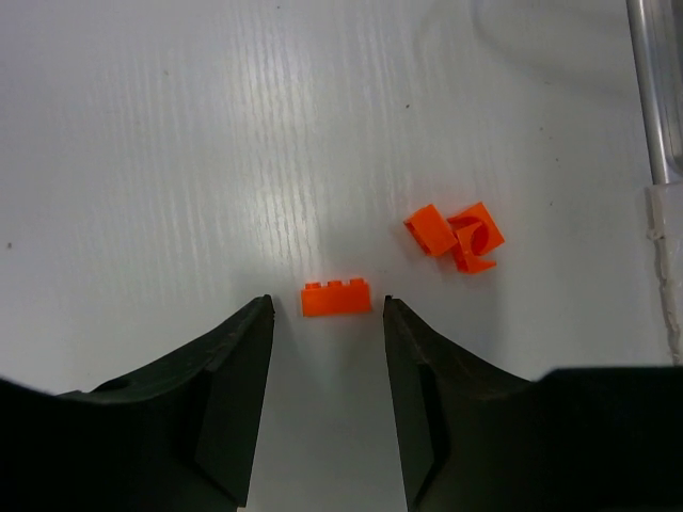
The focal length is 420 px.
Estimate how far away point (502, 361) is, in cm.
15.3
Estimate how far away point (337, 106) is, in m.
0.152
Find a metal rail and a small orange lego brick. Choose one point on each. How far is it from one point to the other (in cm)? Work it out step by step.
Metal rail: pixel (649, 85), depth ≈ 15.0 cm
Small orange lego brick: pixel (336, 298), depth ≈ 14.9 cm
Gap in the image plane ≈ 13.6 cm
Depth gap = 15.0 - 14.9 = 0.1 cm
Distance = √(gap in the image plane² + depth gap²) = √(13.6² + 0.1²) = 13.6 cm
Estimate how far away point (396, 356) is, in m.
0.119
